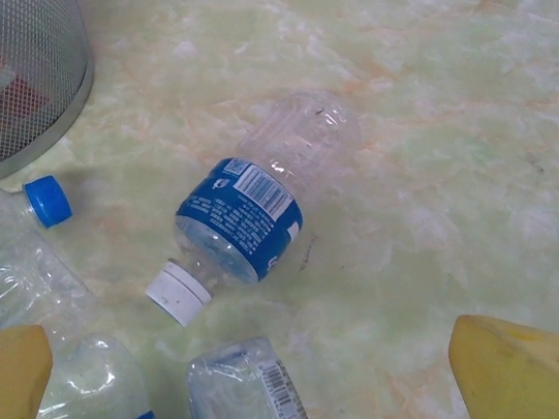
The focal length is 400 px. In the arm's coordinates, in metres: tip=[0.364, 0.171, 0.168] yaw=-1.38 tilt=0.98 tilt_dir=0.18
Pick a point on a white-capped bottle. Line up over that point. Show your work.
White-capped bottle: at (249, 209)
Going straight down, the gripper lands at: (248, 383)
Offset right in the picture ≈ 0.002 m
Offset up in the picture ≈ 0.081 m
Picture right, in the arm's axes = (cos(yaw), sin(yaw)) = (cos(-1.38), sin(-1.38)) = (0.190, -0.982)
Picture up, in the arm's axes = (-sin(yaw), cos(yaw)) = (0.982, 0.190)
Move = offset right × picture right + offset up × picture up = 0.002 × (0.190, -0.982) + 0.081 × (0.982, 0.190) = (0.080, 0.013) m
Goal = tip + move = (0.364, 0.171) + (0.080, 0.013) = (0.444, 0.184) m
Length of the move = √(0.080² + 0.013²) = 0.081 m
Already lined up (within 0.02 m)? 0.081 ≥ 0.02, so no
